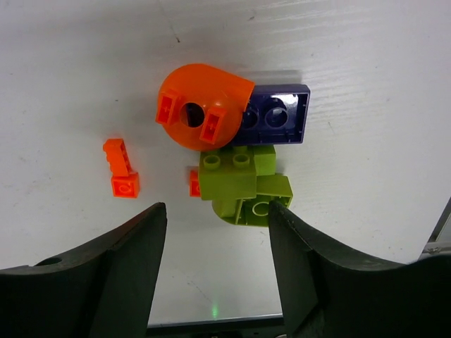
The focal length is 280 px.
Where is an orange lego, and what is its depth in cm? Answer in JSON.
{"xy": [202, 98], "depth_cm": 13.4}
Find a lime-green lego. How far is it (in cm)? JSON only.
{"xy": [249, 211], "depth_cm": 18.7}
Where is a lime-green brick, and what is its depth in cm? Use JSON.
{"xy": [263, 153], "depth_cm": 16.2}
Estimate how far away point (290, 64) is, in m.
0.14
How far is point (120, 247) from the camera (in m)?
0.09
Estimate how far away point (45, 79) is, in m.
0.14
